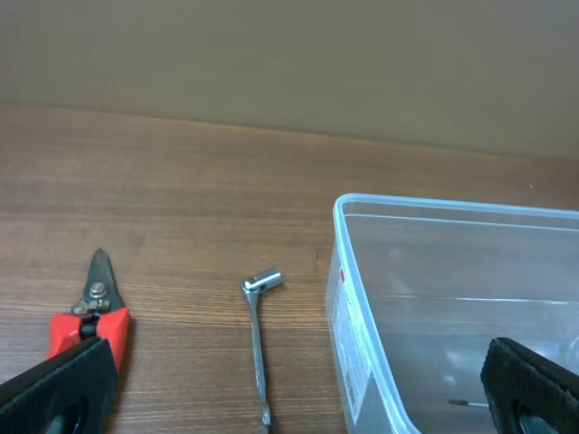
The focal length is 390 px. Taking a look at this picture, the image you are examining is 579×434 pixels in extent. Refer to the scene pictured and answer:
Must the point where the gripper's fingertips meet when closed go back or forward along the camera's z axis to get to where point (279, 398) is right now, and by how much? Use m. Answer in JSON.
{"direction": "forward", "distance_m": 0.162}

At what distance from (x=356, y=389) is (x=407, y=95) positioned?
488 mm

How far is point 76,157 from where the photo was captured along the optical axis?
47.0 cm

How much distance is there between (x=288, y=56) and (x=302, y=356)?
423mm

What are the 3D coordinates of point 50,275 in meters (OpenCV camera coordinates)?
(-0.191, 0.047, 0.317)

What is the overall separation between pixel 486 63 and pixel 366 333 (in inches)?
21.18

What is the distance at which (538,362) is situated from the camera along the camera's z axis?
7.5 cm

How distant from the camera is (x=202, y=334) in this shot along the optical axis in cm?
29.0

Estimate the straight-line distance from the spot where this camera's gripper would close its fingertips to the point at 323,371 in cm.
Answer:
19.8

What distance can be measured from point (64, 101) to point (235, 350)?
48.8 centimetres

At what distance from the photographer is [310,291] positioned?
34.1 cm

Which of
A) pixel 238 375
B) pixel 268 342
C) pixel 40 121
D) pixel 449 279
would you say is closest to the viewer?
pixel 238 375

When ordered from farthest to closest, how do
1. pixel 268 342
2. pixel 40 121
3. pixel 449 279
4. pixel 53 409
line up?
pixel 40 121 → pixel 449 279 → pixel 268 342 → pixel 53 409

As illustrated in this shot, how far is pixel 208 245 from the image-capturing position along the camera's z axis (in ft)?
1.218

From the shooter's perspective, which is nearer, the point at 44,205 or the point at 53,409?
the point at 53,409

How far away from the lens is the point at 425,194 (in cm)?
50.9

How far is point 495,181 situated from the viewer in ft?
1.868

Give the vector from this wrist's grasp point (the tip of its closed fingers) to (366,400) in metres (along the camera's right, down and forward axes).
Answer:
(0.037, 0.061, 0.105)

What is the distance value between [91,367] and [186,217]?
322 mm

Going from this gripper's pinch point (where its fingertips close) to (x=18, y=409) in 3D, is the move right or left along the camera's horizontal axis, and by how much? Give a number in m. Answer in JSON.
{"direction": "left", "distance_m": 0.048}

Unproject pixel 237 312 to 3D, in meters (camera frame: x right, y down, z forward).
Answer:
(-0.041, 0.076, 0.311)

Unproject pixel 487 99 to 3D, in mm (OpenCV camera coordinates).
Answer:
(312, -184, 601)

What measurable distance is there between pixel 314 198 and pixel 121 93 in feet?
1.091

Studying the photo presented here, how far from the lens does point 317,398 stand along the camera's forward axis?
260mm

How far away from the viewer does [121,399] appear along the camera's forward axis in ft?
0.800

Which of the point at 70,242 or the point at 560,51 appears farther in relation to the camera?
the point at 560,51

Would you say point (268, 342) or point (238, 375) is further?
point (268, 342)
